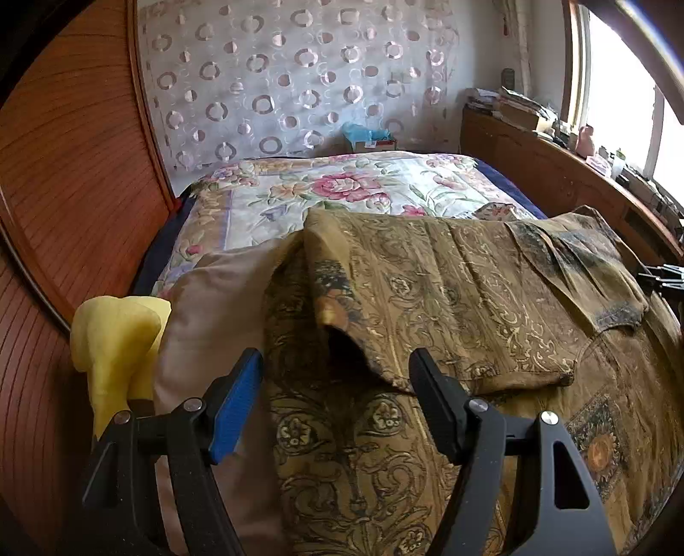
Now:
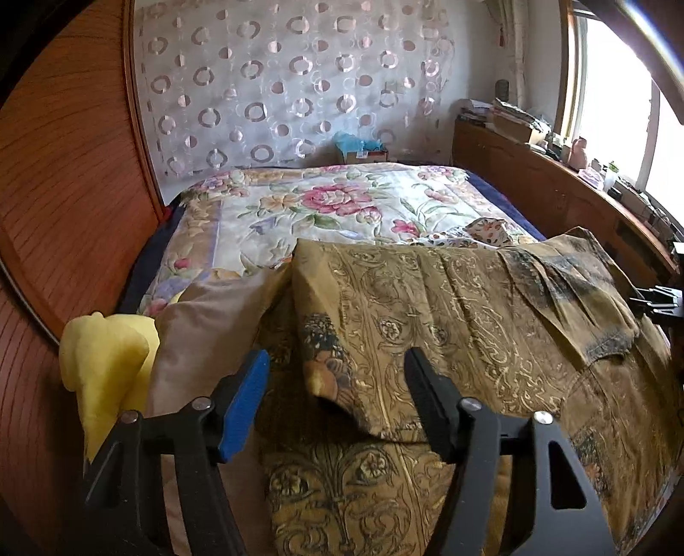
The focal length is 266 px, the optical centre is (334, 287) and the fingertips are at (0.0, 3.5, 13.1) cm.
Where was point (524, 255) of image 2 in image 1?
[530, 227]
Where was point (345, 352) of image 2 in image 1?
[356, 299]
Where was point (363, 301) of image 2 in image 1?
[373, 259]
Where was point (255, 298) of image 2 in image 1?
[267, 259]
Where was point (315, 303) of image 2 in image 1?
[326, 252]
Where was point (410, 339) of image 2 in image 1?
[420, 296]
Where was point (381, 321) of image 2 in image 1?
[391, 277]
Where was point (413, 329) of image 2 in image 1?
[423, 287]
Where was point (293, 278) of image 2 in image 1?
[304, 239]
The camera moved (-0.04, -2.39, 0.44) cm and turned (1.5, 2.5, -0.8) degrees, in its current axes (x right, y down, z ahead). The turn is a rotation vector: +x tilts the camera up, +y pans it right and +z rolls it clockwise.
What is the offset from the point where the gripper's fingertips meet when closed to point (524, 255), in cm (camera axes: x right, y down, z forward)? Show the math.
Match in image 1: (530, 227)
Lens distortion: too large to triangulate
Estimated depth: about 25.4 cm
Right of the camera: about 22.6 cm
Down from the camera: about -3.9 cm
From the fingertips = (right, down, depth) - fingertips = (22.6, -3.9, 25.4) - (0.0, 3.5, 13.1) = (22.6, -7.4, 12.3) cm
Between the fingers? no
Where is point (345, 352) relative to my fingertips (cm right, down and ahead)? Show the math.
Match in image 1: (356, 299)
Lens distortion: small
With the camera's turn undone = (356, 299) rotated by (-1.5, -2.5, 0.8) degrees = (344, 306)
Disparity in y = 306 - 352 = -46 px
Pixels from centre = 306 - 287 = 19 px
Depth = (focal length * move down - pixels from centre * move ahead) / disparity = (266 * (-2.39) - 19 * 0.44) / (-46) = (-635.74 - 8.36) / (-46) = -644.1 / (-46) = 14.0 cm
Right of the camera = (x - centre x) * depth / focal length = (345 - 334) * 14.0 / 266 = 0.6 cm
Down from the camera = (y - centre y) * depth / focal length = (352 - 287) * 14.0 / 266 = 3.4 cm
From the fingertips = (right, down, depth) - fingertips = (0.6, 3.4, 14.0) - (0.0, 3.5, 13.1) = (0.6, -0.1, 0.9) cm
Between the fingers? maybe
